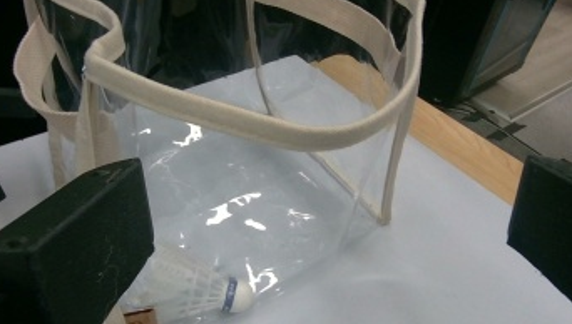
> How far into the scene is the shuttlecock, counting from the camera?
Around 0.291 metres
